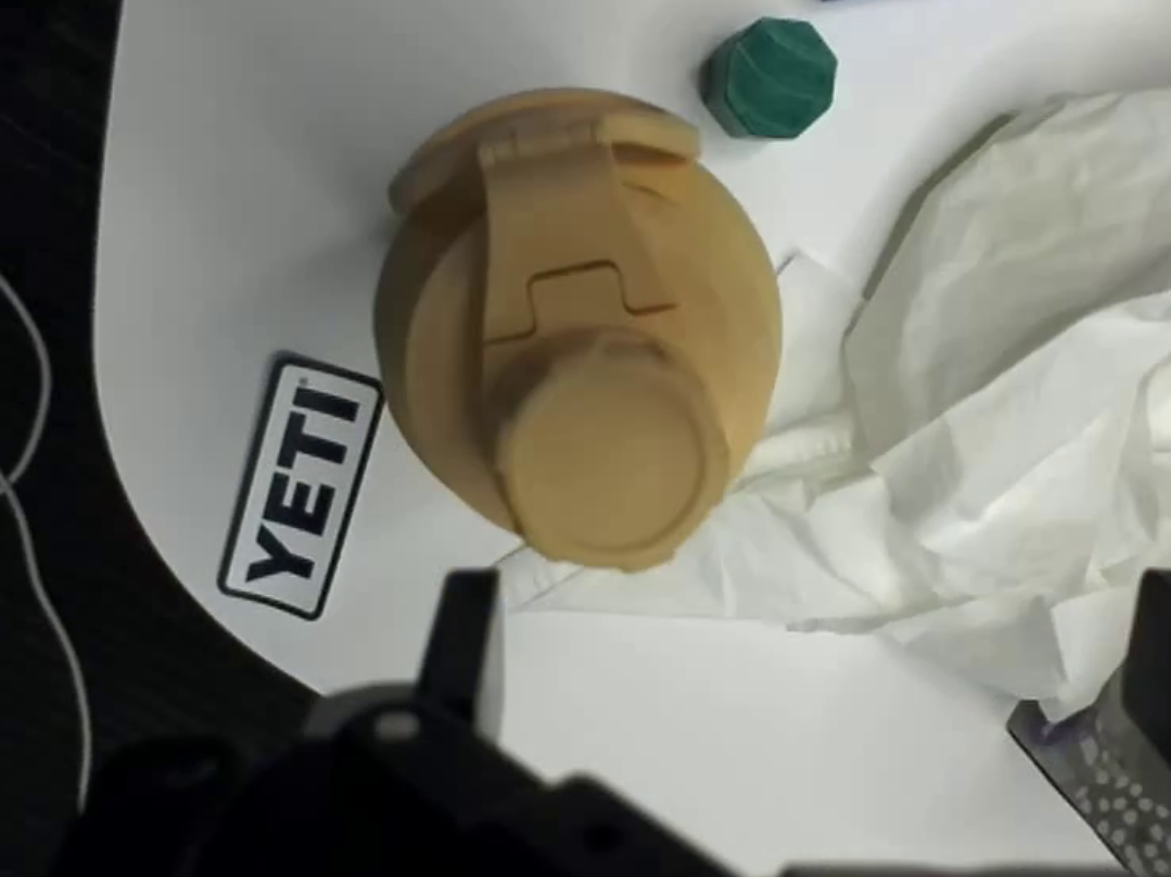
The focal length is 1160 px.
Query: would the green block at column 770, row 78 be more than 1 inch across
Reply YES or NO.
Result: YES.
